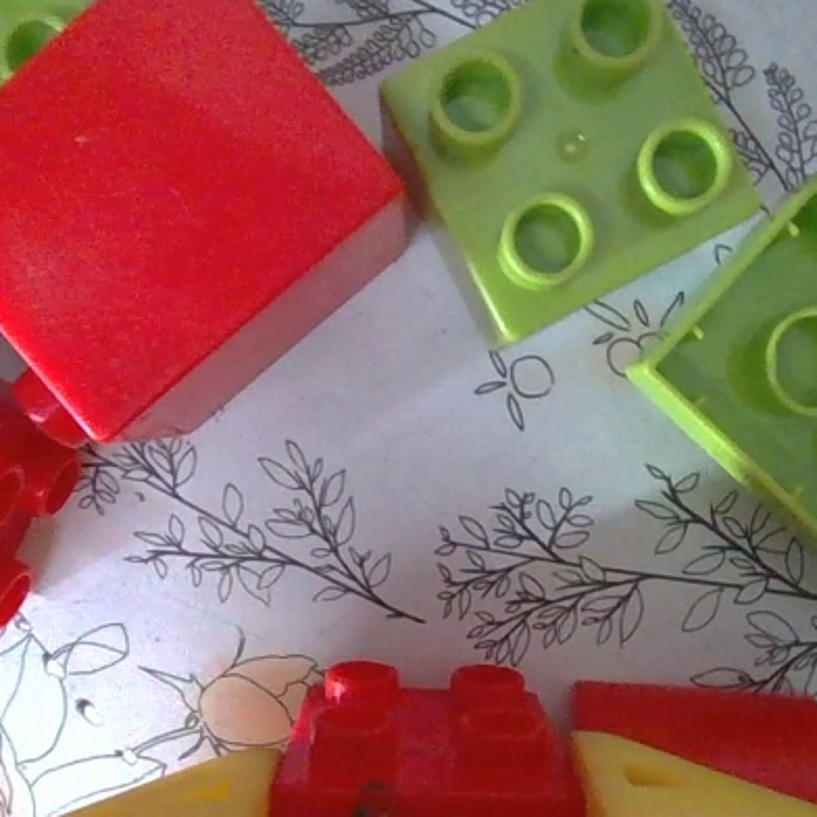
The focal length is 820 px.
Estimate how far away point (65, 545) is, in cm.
11.0
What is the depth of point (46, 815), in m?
0.11
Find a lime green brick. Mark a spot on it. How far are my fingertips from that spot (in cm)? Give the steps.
Where the fingertips would meet: at (422, 784), depth ≈ 9.3 cm
Lime green brick: at (561, 136), depth ≈ 8.6 cm
Ahead = object depth − fingertip depth = 8.6 − 9.3 = -0.7 cm
Right of the fingertips ≈ 1.5 cm
Down from the fingertips ≈ -7.1 cm
Total distance = √(ahead² + right² + down²) = √((-0.7)² + 1.5² + (-7.1)²) = 7.3 cm
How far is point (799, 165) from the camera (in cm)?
10.6
